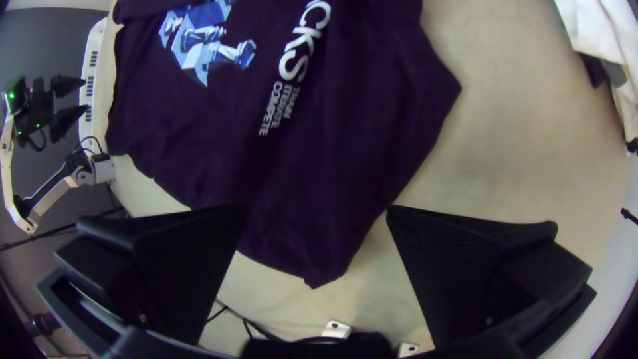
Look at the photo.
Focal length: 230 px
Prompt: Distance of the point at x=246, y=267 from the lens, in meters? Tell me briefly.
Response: Depth: 0.244 meters.

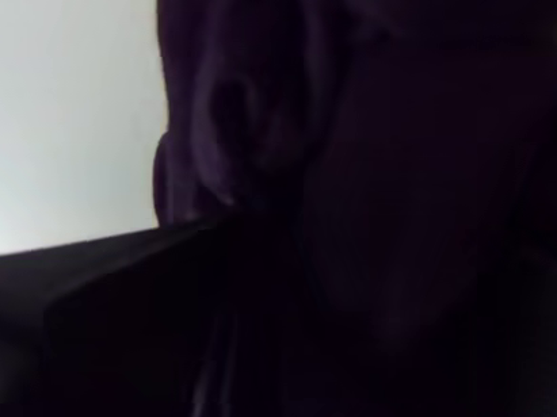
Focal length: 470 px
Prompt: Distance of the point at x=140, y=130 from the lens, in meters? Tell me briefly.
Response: Depth: 0.593 meters.

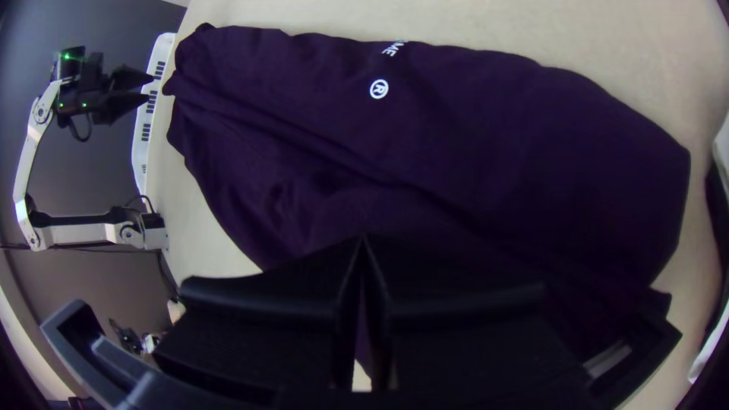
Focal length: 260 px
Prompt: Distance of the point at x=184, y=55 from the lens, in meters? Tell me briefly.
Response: Depth: 0.297 meters.

